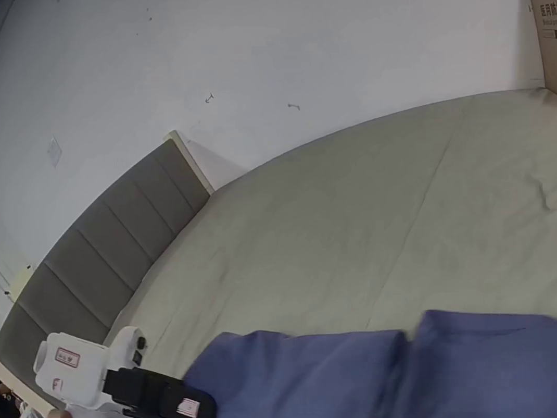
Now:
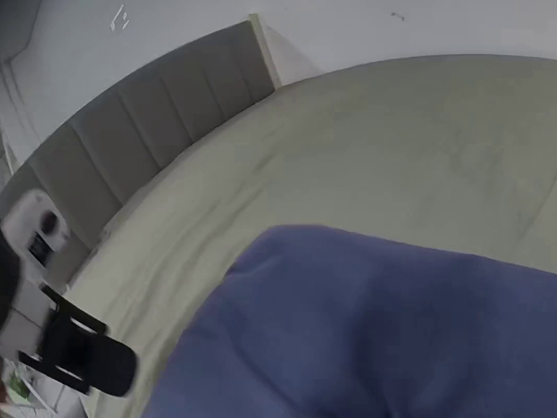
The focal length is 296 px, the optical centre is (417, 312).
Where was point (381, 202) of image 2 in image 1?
[303, 292]
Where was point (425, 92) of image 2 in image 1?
[324, 183]
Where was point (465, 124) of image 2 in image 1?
[350, 210]
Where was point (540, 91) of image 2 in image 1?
[409, 152]
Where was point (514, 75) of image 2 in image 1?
[392, 139]
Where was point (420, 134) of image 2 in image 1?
[322, 229]
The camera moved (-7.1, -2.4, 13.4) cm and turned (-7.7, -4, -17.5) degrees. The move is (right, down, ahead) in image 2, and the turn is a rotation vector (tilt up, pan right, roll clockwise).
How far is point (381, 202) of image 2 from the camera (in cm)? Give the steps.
Match in image 1: (303, 292)
Lens distortion: too large to triangulate
Estimated depth ≈ 22.9 cm
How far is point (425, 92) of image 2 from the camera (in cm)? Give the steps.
Match in image 1: (324, 183)
Lens distortion: too large to triangulate
Estimated depth ≈ 41.7 cm
